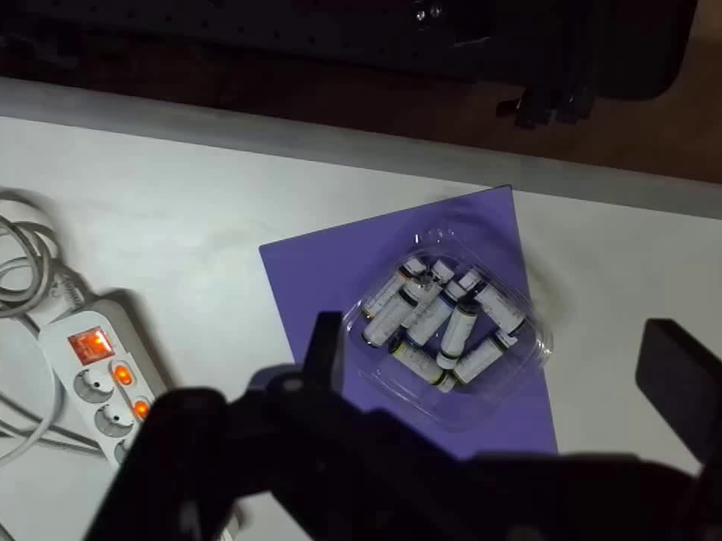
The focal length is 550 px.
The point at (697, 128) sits 135 cm from the camera.
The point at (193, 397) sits 11 cm from the camera.
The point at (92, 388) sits 58 cm from the camera.
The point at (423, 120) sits 134 cm from the camera.
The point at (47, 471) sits 63 cm from the camera.
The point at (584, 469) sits 9 cm from the camera.
